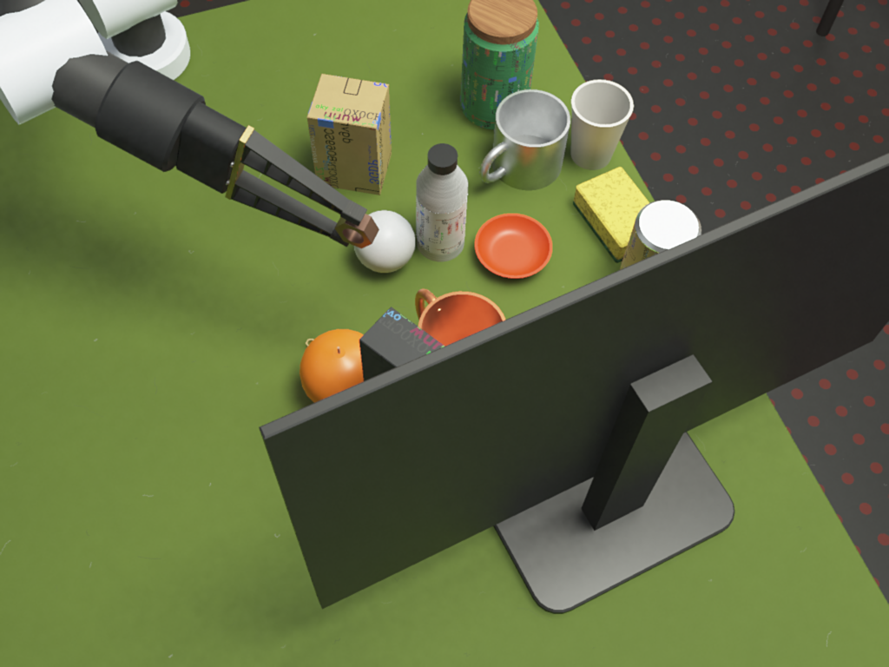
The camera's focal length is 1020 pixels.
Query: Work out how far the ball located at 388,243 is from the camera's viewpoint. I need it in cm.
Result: Roughly 107.1 centimetres
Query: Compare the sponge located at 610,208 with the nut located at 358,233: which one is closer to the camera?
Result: The nut
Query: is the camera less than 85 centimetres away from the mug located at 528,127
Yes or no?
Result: No
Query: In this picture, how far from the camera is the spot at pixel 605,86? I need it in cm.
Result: Roughly 115.2 centimetres
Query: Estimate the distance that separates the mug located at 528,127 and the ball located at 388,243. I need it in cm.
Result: Roughly 25.5 centimetres
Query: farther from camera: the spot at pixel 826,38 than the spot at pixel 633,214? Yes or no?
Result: Yes
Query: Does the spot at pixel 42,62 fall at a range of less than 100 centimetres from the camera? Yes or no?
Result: Yes
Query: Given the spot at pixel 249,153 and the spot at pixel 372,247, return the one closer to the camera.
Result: The spot at pixel 249,153
